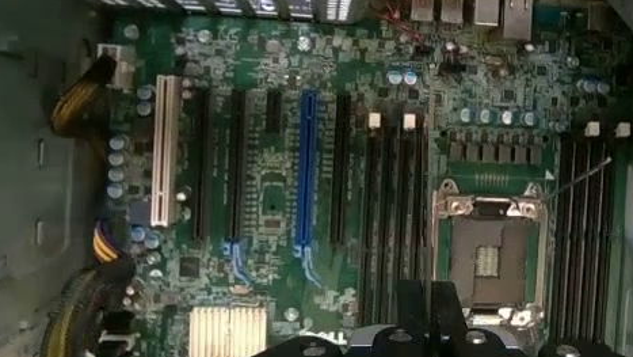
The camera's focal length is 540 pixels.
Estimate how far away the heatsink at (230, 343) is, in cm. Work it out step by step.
Physical size: about 4.6 cm
Edge pixels: (189, 343), (266, 343)
Size in the image = 266 - 189 = 77 px
Depth = focal length * physical size / size in the image = 540 * 4.6 / 77 = 32.3 cm
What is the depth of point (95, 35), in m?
0.30
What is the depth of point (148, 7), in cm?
30.3
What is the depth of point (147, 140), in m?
0.31
